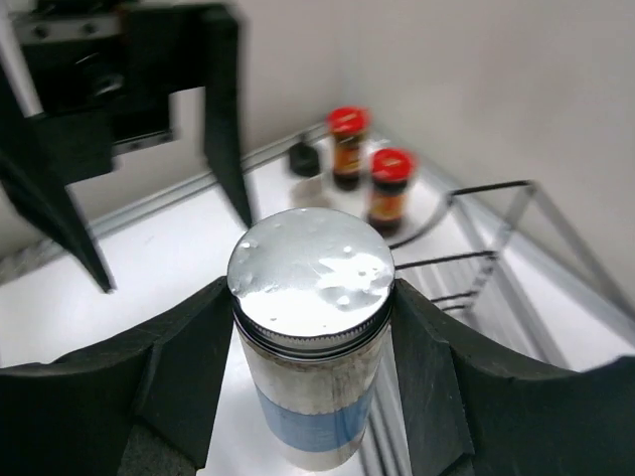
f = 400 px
<question>Which sits in front relative to the camera, the spot near x=309, y=300 or the red-lidded jars near x=389, y=194?</question>
<answer>the spot near x=309, y=300</answer>
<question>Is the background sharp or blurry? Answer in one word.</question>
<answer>Blurry</answer>
<question>Which is nearer to us in this shot, the surface at x=301, y=423 or the surface at x=27, y=333?</question>
<answer>the surface at x=301, y=423</answer>
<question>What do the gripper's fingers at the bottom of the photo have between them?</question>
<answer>A cylindrical container with a shiny silver top is between the fingers.</answer>
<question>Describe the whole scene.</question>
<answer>A black gripper is around a silver-topped cylindrical container above a white surface. Behind it are a metal wire rack and a few small containers, including two with red lids, near plain pale walls. Another dark, jaw-like device reaches in from the upper left.</answer>
